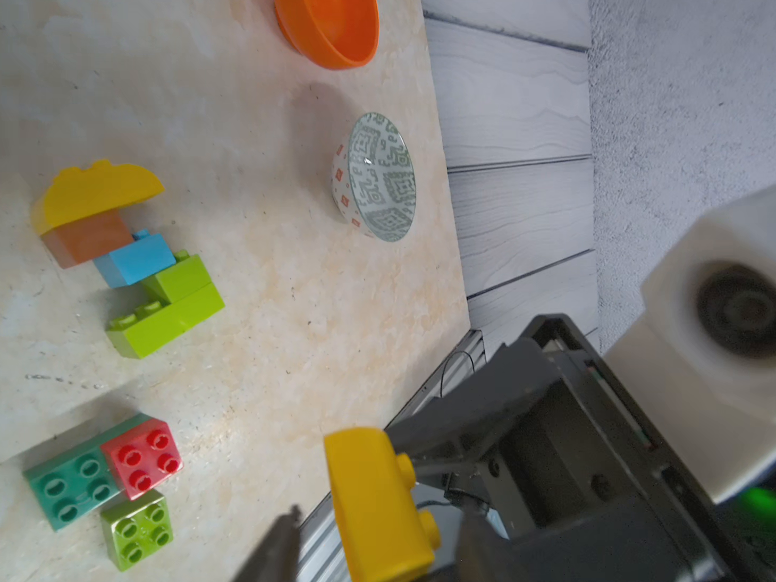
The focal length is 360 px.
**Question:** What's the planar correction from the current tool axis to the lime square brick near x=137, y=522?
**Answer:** left by 5.7 in, then down by 4.5 in

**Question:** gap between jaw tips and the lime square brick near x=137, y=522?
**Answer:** approx. 8.0 in

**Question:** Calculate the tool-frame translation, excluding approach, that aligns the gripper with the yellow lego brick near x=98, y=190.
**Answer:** left by 5.7 in, then up by 2.4 in

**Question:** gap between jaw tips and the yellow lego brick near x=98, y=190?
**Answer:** approx. 8.3 in

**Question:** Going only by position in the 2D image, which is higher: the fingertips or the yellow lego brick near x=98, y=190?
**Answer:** the yellow lego brick near x=98, y=190

